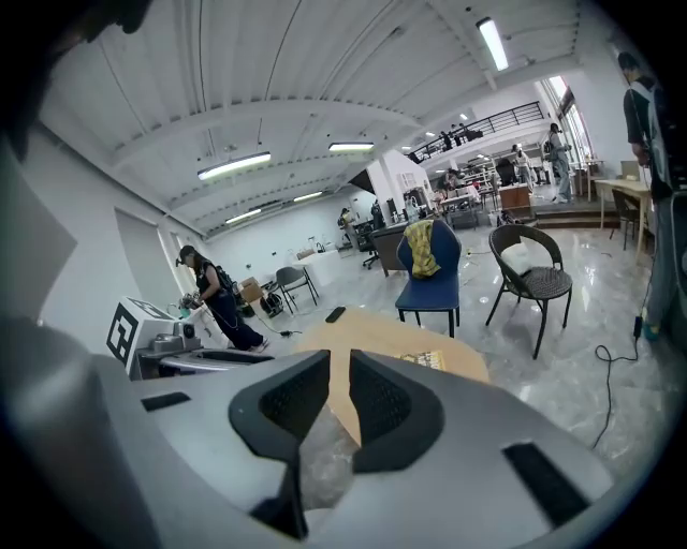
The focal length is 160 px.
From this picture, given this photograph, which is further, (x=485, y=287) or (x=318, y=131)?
(x=318, y=131)

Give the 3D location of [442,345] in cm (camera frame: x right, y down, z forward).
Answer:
(37.7, 28.2, 53.3)

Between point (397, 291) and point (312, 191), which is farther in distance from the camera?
point (312, 191)

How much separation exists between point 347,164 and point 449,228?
15.534ft

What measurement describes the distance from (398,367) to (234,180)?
3.957 meters

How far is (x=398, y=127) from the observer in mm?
2947

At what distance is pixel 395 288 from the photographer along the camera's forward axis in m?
2.080

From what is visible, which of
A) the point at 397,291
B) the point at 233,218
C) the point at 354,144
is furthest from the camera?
the point at 233,218

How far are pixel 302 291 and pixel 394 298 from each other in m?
2.286

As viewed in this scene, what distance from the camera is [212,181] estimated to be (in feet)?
8.040

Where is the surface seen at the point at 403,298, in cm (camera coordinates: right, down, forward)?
(38.7, 17.4, 102.5)

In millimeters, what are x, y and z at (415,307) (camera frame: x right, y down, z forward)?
(420, 205, 894)

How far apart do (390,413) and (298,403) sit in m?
0.048

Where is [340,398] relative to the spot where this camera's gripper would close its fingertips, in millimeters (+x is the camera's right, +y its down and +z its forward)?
(-6, 398, 387)

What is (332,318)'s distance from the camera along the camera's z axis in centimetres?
104.4

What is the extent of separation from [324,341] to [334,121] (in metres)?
3.421

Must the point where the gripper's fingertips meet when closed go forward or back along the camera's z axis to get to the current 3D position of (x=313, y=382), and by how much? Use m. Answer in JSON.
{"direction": "back", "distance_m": 0.025}

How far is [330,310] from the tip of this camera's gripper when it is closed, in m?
2.172

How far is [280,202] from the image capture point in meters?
4.935

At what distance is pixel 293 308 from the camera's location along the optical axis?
2777 mm

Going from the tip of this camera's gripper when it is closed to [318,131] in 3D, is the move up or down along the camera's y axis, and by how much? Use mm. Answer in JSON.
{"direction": "up", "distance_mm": 2695}

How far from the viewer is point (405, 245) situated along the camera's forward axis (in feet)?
3.772

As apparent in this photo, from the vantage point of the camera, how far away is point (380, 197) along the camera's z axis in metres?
4.872

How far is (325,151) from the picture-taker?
3.362 metres

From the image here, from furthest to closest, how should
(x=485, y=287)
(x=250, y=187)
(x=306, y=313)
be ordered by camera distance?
(x=250, y=187)
(x=306, y=313)
(x=485, y=287)

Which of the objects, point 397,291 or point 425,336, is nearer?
point 425,336

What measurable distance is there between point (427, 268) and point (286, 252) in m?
4.795
